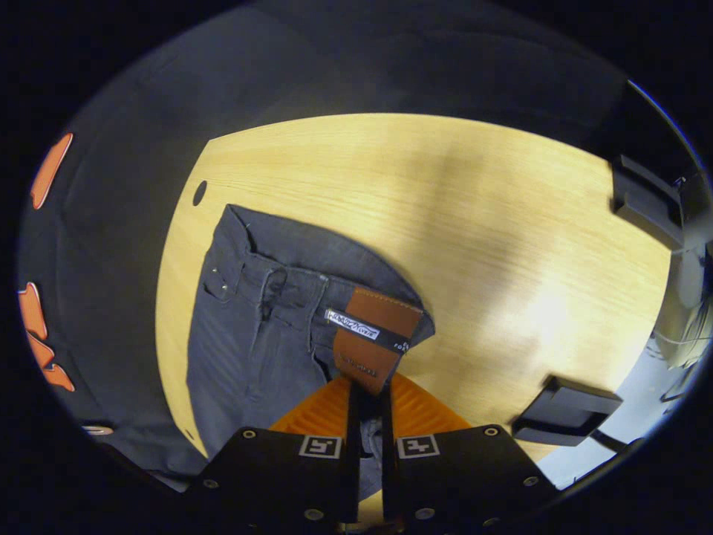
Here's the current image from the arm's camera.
Can you tell if the point at [523, 255] is closer to the camera than the point at [385, 215]? True or false?
True.
Which is more close to camera, the point at [393, 344] or the waist at [304, 298]?
point at [393, 344]
Which sits further from the lens, the point at [511, 199] or the point at [289, 374]?
point at [289, 374]
From this vantage point, how far off is the point at [362, 212] in meters?
0.196
